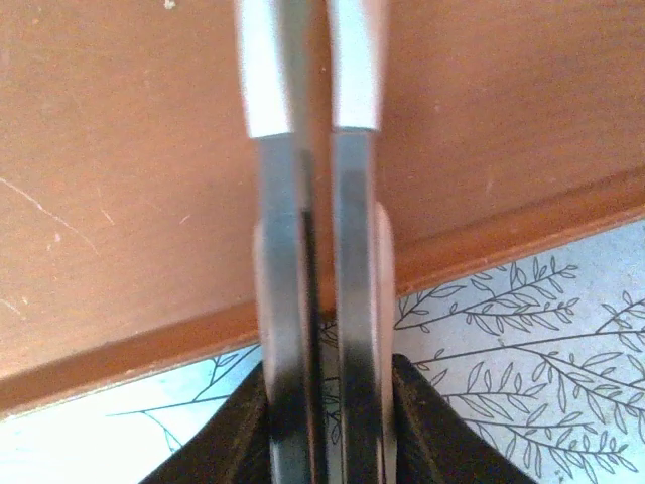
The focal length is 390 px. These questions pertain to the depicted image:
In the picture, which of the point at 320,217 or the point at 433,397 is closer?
the point at 433,397

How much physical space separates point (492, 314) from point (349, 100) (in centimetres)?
6.2

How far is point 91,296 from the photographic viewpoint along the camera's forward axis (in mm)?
99

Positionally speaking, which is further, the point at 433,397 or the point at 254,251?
the point at 254,251

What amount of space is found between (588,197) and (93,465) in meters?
0.141

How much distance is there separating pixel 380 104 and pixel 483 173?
3.1 centimetres

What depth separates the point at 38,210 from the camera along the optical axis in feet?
0.332

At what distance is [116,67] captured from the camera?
0.103 meters

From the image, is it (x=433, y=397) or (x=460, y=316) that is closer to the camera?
(x=433, y=397)

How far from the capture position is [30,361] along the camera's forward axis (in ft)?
0.324

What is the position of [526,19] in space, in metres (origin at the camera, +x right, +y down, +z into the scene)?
(0.052, -0.058, 0.099)

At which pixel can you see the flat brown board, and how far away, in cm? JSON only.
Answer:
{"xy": [121, 151], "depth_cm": 10.1}

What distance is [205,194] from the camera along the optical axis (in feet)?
0.327

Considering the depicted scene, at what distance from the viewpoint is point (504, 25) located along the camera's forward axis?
0.099 metres

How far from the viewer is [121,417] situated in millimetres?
100

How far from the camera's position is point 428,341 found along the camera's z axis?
3.82 inches

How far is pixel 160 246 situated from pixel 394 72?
0.074m

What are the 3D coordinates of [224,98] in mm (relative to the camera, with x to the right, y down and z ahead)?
(-26, -38, 101)
